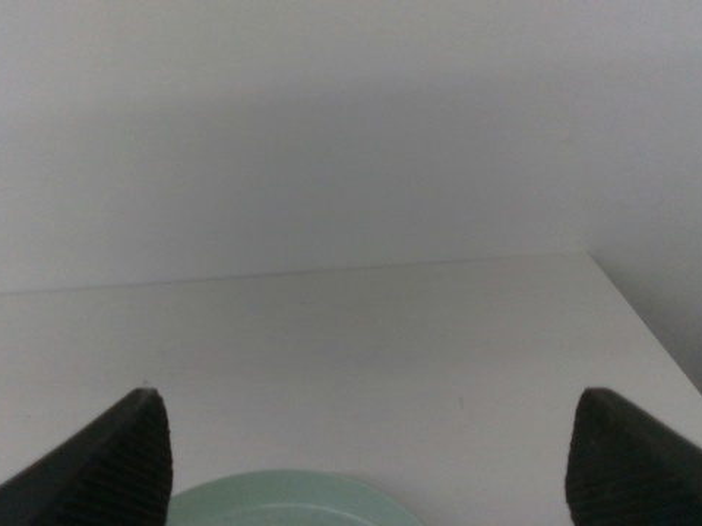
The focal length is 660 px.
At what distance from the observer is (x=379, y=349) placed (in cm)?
51.9

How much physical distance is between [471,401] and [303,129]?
29.8 centimetres

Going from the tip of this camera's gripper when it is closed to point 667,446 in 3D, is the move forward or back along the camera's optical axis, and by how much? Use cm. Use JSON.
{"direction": "back", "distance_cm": 2.4}

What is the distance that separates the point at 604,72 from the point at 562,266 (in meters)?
0.178

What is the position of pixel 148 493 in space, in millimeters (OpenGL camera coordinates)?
(-33, -37, -106)

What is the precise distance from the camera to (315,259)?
663 mm

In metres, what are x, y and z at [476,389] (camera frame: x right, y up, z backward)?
(0.086, -0.087, -0.460)

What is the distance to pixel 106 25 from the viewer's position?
57.1cm

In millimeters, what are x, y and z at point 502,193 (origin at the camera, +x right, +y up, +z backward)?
(144, 66, -638)

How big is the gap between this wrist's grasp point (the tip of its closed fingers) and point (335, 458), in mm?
297

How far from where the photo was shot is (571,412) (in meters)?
0.430

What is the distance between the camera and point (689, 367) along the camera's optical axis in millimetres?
717

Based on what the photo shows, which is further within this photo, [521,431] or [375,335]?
[375,335]

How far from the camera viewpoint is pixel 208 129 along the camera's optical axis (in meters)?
0.608

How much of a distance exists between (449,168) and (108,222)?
33.5cm

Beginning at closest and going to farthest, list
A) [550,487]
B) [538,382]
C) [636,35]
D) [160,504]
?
[160,504], [550,487], [538,382], [636,35]

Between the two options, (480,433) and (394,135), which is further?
(394,135)

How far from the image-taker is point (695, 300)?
2.249ft

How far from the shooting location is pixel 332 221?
647 mm

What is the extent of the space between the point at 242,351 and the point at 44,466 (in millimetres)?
449

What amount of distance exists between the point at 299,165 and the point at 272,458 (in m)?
0.304

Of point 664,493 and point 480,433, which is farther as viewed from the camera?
point 480,433

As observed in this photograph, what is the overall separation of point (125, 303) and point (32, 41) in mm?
248

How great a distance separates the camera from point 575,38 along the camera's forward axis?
584 mm

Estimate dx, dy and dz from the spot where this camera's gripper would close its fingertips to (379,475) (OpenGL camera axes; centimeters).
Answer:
(1.4, -9.1, -26.7)

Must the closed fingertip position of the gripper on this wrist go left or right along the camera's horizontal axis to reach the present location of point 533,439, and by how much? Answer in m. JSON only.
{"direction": "right", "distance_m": 0.108}

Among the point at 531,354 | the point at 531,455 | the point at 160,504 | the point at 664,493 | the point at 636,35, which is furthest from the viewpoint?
the point at 636,35
